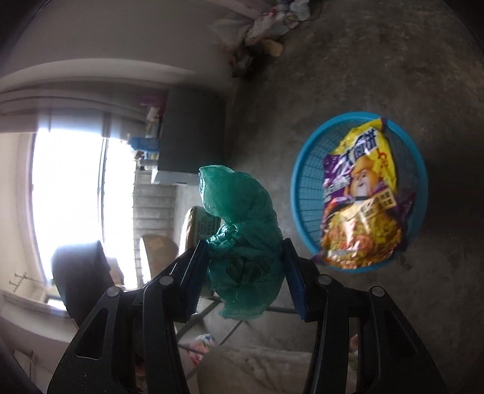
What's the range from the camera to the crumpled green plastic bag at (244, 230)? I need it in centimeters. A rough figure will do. 11 cm
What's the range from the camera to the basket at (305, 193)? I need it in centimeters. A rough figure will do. 36 cm
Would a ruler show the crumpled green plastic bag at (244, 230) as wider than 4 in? nope
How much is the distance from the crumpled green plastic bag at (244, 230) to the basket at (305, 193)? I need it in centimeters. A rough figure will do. 28 cm
